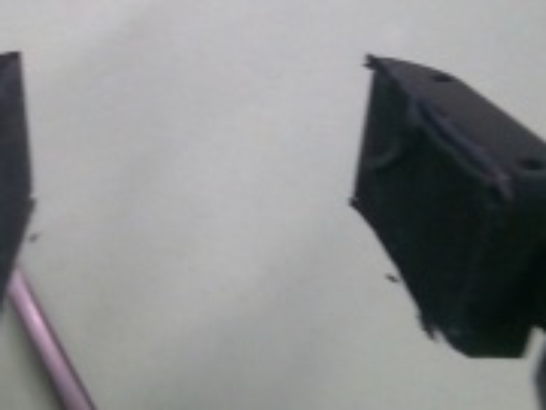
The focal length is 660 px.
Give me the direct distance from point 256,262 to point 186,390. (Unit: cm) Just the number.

3.5

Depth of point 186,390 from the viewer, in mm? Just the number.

151

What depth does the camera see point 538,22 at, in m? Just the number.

0.223

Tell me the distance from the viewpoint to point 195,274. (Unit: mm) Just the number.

159

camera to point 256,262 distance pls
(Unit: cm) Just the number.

16.6

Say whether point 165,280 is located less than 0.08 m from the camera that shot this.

No.

